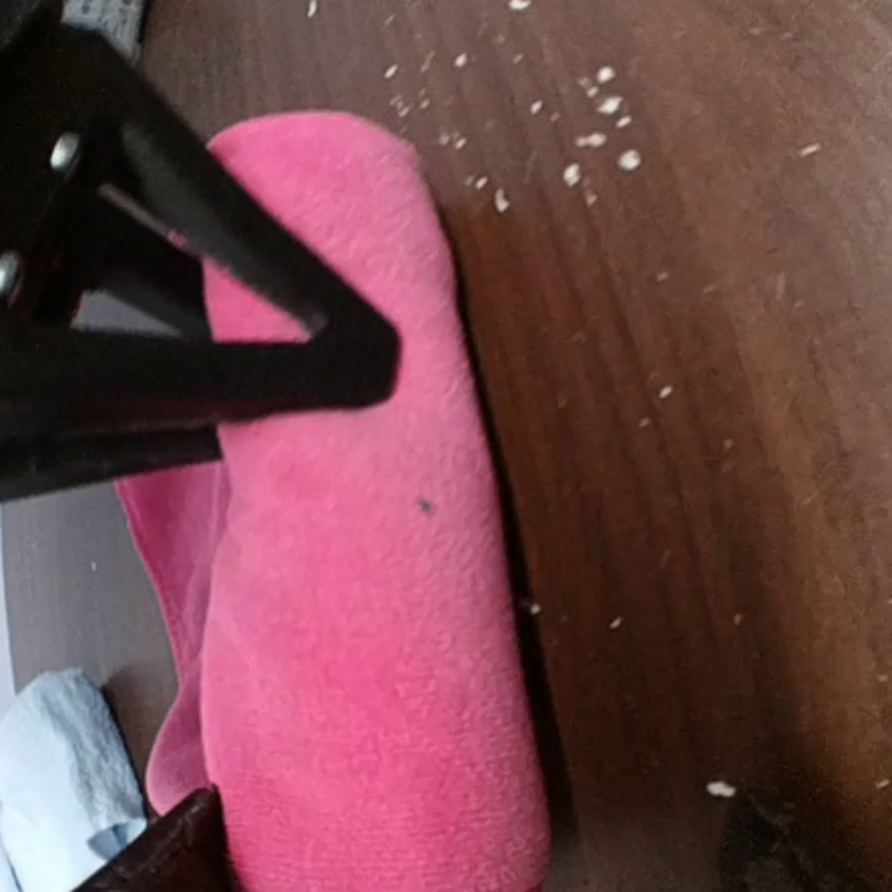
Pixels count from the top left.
1. Find: distance between gripper tips and the cloth at (x=67, y=806). In m, please. Just the number.
0.247
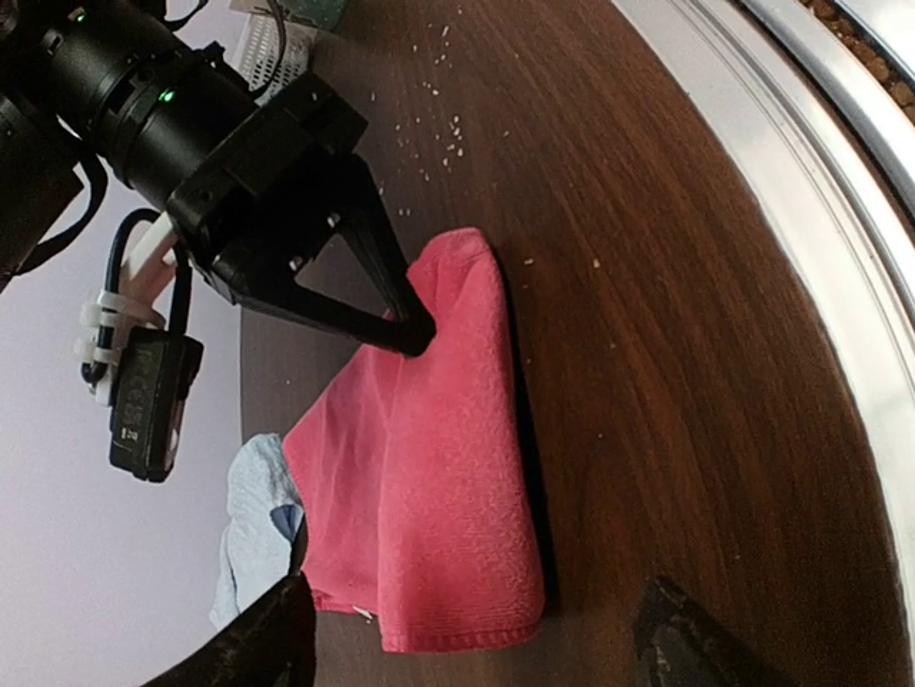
2. Find: distance between gripper tips and the pink towel at (x=405, y=458). In m, please. Just the number.
0.083
